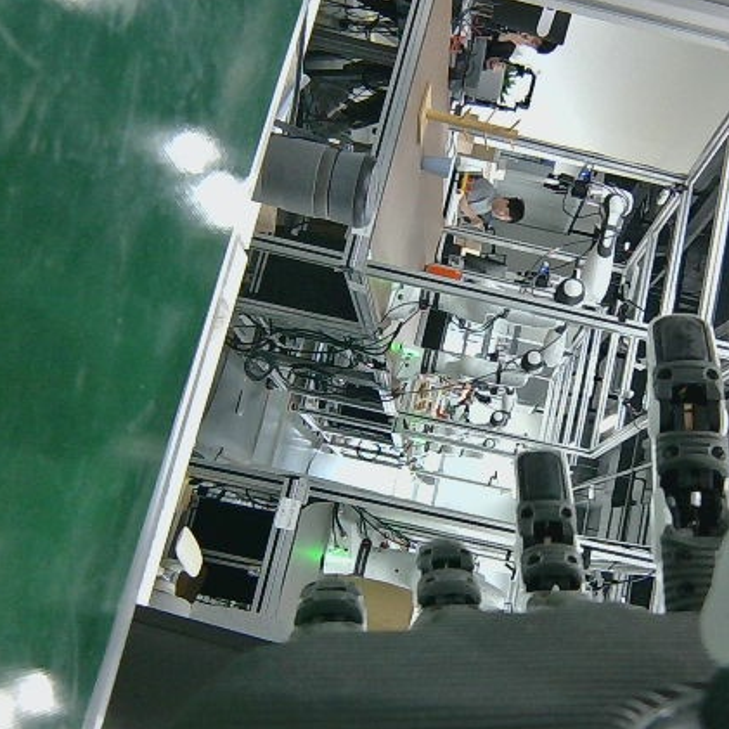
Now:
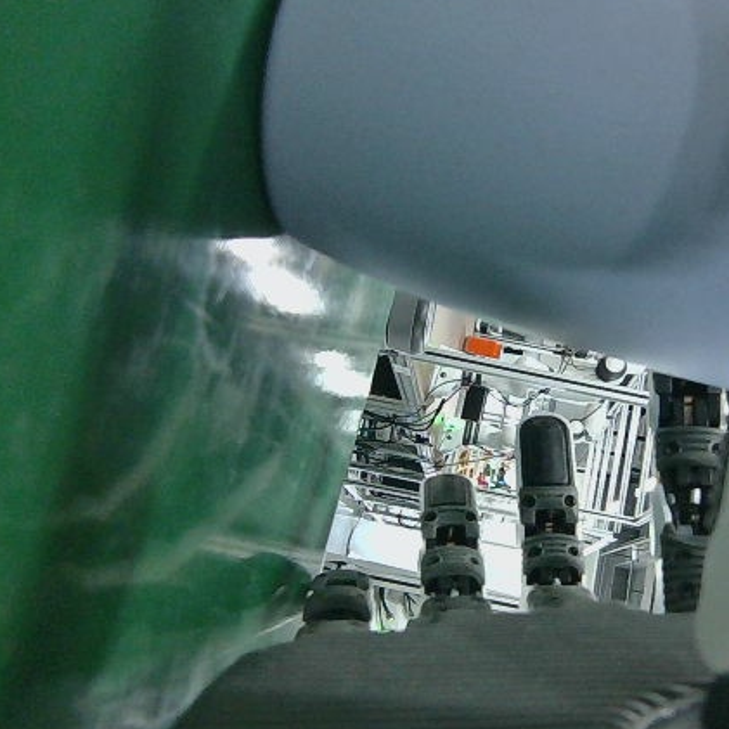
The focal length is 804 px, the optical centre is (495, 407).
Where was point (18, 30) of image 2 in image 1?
out of view
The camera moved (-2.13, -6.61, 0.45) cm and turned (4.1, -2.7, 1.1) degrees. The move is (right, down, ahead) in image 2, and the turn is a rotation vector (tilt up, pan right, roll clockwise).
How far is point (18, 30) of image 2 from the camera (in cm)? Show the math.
In image 1: out of view, so can't triangulate
Depth by eye ≈ 6.3 cm
